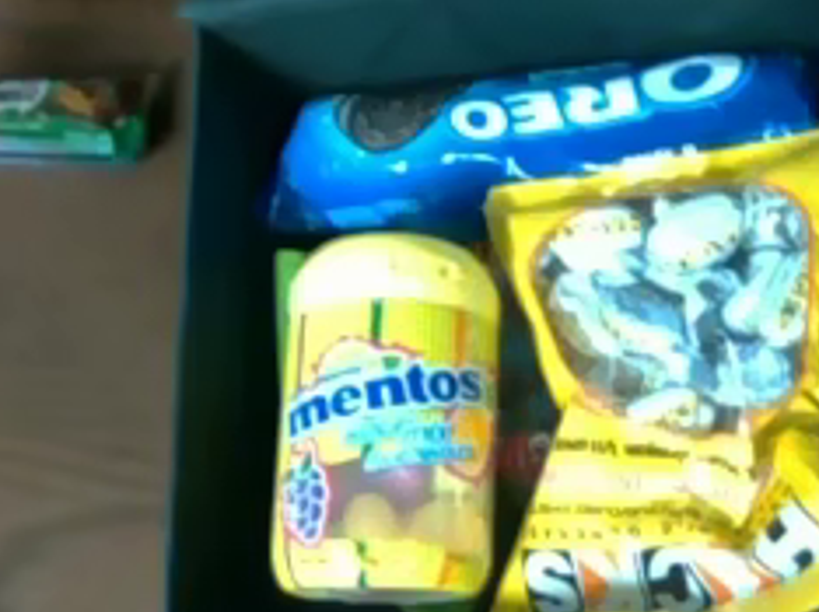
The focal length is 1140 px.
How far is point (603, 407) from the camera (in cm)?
30.1
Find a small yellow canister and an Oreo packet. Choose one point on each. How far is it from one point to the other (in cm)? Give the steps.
Small yellow canister: at (393, 299), depth ≈ 29.2 cm
Oreo packet: at (393, 159), depth ≈ 34.5 cm
Difference in the image plane ≈ 4.9 cm
Depth difference = 34.5 - 29.2 = 5.3 cm
Straight-line distance = sqrt(difference in the image plane^2 + depth difference^2) = sqrt(4.9^2 + 5.3^2) = 7.2 cm
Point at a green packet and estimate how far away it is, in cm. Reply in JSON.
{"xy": [19, 120], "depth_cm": 42.0}
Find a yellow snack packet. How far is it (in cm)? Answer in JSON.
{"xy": [698, 543], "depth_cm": 28.6}
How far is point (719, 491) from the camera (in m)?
0.289
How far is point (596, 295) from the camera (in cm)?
30.8
